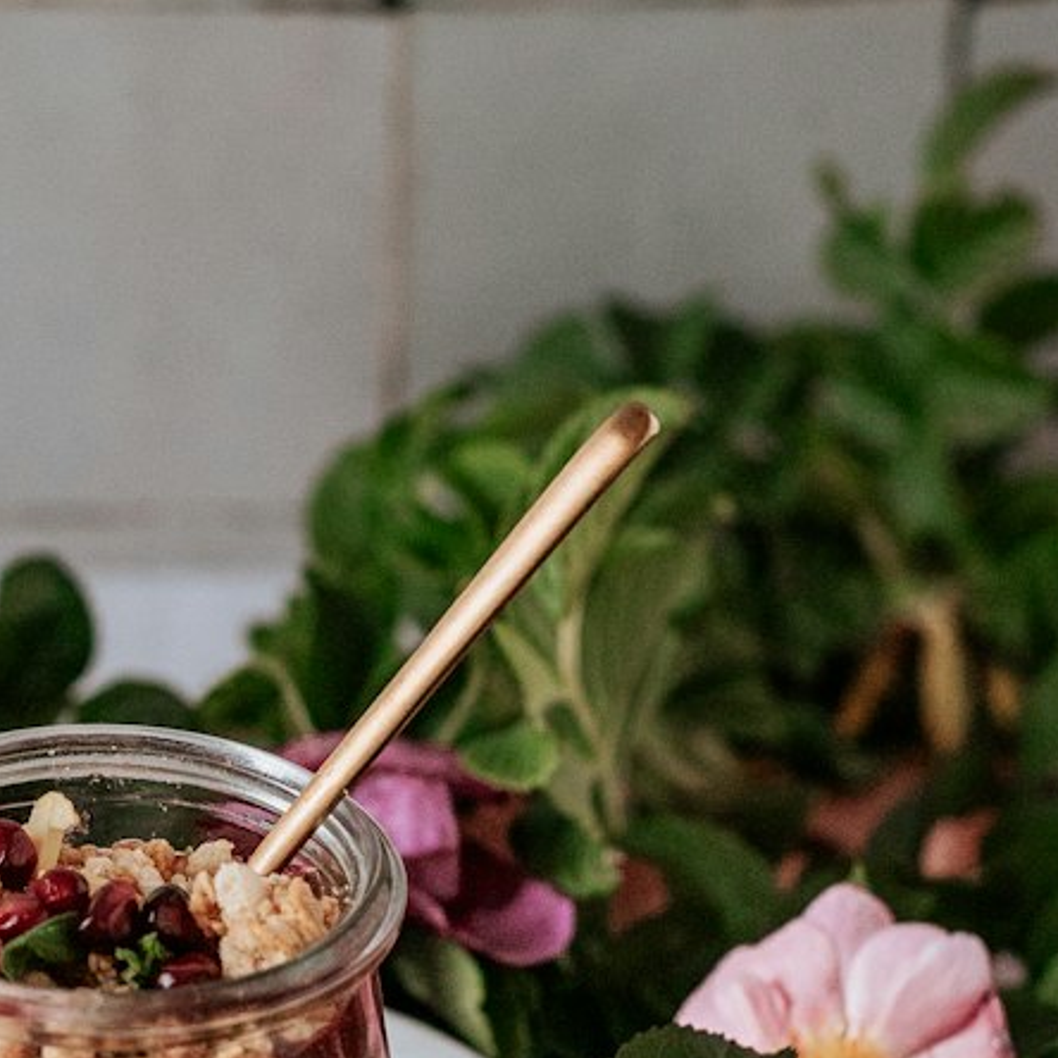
how far away is the spot at pixel <480, 999> from the camera in this shot
Answer: 74.0 cm
How far off is the gold spoon from whoever took this picture?
Answer: 60.1 cm
Of the spot at pixel <463, 961> and the spot at pixel <96, 1004>, is the latter farther from the camera?
Answer: no
Estimate how far from the lens the spot at pixel <594, 654> is.
Answer: 79.0 cm
Next, the distance between the spot at pixel <594, 654> and the gold spoon at pixel <463, 623>.
Answer: 19.3 cm
